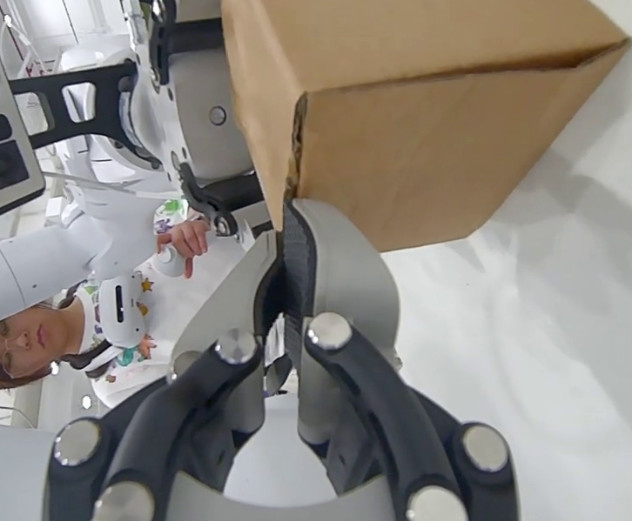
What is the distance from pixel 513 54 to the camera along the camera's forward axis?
0.086 metres

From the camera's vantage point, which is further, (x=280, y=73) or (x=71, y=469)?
(x=280, y=73)

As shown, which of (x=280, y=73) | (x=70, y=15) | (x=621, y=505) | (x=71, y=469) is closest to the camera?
(x=71, y=469)

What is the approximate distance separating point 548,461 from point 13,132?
0.253 m

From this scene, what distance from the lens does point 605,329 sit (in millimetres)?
123

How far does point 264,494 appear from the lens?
379 millimetres

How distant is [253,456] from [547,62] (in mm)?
407

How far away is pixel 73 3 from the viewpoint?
17.584ft

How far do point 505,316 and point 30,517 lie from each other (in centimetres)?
37.5

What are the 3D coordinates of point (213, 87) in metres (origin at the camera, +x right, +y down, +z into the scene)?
(-0.046, -0.076, 0.173)

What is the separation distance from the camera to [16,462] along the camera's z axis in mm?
335

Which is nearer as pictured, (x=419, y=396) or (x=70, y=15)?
(x=419, y=396)

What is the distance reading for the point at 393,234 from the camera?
14.3 cm

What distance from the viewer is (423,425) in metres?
0.071

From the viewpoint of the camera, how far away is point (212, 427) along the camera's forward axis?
80 millimetres

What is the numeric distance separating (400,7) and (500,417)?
180 millimetres

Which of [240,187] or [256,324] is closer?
[256,324]

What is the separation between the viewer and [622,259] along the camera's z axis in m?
0.110

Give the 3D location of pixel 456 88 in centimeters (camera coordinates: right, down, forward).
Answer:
(3.0, -3.8, 8.7)

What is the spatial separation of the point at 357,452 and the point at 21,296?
532 mm

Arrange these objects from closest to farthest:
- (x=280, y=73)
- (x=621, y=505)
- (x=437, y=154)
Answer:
(x=280, y=73) < (x=437, y=154) < (x=621, y=505)

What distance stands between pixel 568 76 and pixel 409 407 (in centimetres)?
8.3

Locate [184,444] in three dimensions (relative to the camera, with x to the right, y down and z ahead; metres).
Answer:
(-0.023, 0.031, 0.071)
